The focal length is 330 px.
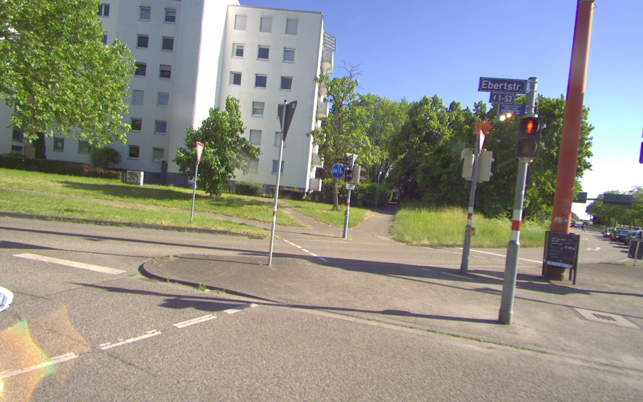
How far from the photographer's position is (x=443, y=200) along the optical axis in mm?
30455

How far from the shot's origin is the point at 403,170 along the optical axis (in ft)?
157

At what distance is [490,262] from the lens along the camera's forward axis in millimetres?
11305

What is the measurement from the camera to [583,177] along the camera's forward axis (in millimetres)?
32274

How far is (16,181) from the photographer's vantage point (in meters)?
20.3

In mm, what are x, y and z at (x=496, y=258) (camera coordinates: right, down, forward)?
(6701, 1807, 12772)

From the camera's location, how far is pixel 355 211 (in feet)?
79.6

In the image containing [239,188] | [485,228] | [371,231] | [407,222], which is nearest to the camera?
[371,231]

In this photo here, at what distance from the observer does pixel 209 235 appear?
1083 cm

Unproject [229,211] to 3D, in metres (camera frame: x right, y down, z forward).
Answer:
(-5.20, 0.10, 18.31)

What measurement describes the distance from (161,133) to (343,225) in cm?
2591

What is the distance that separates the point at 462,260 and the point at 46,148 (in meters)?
42.0

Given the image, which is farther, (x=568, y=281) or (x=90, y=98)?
(x=90, y=98)

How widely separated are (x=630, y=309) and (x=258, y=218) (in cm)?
1421

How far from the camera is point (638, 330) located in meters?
5.25

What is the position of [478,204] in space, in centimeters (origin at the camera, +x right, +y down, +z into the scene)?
(1367, -45, 2903)

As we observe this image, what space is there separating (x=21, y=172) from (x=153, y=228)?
73.3ft

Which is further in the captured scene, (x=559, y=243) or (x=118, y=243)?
(x=559, y=243)

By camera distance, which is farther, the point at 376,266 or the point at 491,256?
the point at 491,256

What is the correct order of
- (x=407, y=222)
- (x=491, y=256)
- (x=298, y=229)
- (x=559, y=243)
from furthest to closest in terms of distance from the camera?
(x=407, y=222), (x=298, y=229), (x=491, y=256), (x=559, y=243)

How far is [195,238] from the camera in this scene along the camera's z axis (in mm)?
9885

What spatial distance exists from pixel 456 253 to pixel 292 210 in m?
11.2

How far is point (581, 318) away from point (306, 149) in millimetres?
29802
